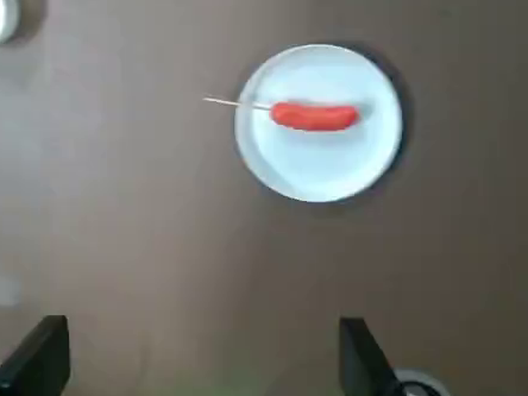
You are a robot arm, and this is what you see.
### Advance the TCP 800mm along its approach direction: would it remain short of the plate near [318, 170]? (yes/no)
No

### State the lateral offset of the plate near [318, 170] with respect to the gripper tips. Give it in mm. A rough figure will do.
Right 110mm

